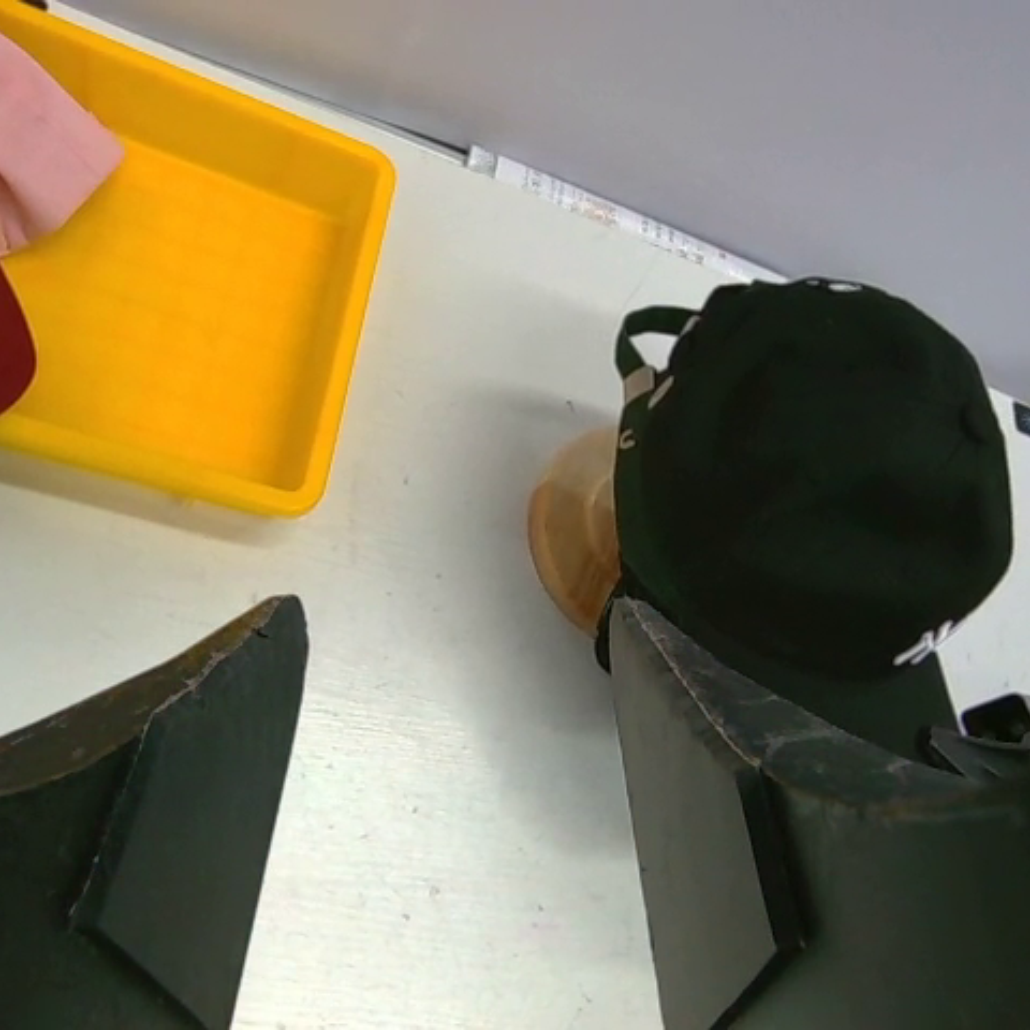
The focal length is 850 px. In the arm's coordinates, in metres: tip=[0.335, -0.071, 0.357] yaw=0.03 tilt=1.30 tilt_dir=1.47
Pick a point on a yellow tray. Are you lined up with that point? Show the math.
Yellow tray: pixel (194, 305)
Spot straight below the gripper: (205, 775)
Offset right in the image ≈ -0.042 m
Offset up in the image ≈ 0.271 m
Image right, in the arm's axes = (cos(yaw), sin(yaw)) = (cos(0.03), sin(0.03)) = (1.000, 0.030)
Image up, in the arm's axes = (-sin(yaw), cos(yaw)) = (-0.030, 1.000)
Move = offset right × image right + offset up × image up = -0.042 × (1.000, 0.030) + 0.271 × (-0.030, 1.000) = (-0.050, 0.270) m
Target = tip + move = (0.335, -0.071) + (-0.050, 0.270) = (0.285, 0.199) m
Distance to move = √((-0.050)² + 0.270²) = 0.275 m
Lined up (within 0.02 m)? 0.275 ≥ 0.02, so no
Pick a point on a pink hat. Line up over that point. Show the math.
Pink hat: pixel (22, 151)
Spot straight below the gripper: (205, 775)
Offset right in the image ≈ -0.140 m
Offset up in the image ≈ 0.304 m
Image right, in the arm's axes = (cos(yaw), sin(yaw)) = (cos(0.03), sin(0.03)) = (1.000, 0.030)
Image up, in the arm's axes = (-sin(yaw), cos(yaw)) = (-0.030, 1.000)
Move = offset right × image right + offset up × image up = -0.140 × (1.000, 0.030) + 0.304 × (-0.030, 1.000) = (-0.149, 0.300) m
Target = tip + move = (0.335, -0.071) + (-0.149, 0.300) = (0.186, 0.229) m
Distance to move = √((-0.149)² + 0.300²) = 0.335 m
Already lined up (within 0.02 m)? 0.335 ≥ 0.02, so no
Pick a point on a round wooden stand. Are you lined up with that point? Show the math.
Round wooden stand: pixel (571, 520)
Spot straight below the gripper: (205, 775)
Offset right in the image ≈ 0.209 m
Offset up in the image ≈ 0.169 m
Image right, in the arm's axes = (cos(yaw), sin(yaw)) = (cos(0.03), sin(0.03)) = (1.000, 0.030)
Image up, in the arm's axes = (-sin(yaw), cos(yaw)) = (-0.030, 1.000)
Move = offset right × image right + offset up × image up = 0.209 × (1.000, 0.030) + 0.169 × (-0.030, 1.000) = (0.204, 0.175) m
Target = tip + move = (0.335, -0.071) + (0.204, 0.175) = (0.539, 0.104) m
Distance to move = √(0.204² + 0.175²) = 0.269 m
Lined up (within 0.02 m)? 0.269 ≥ 0.02, so no
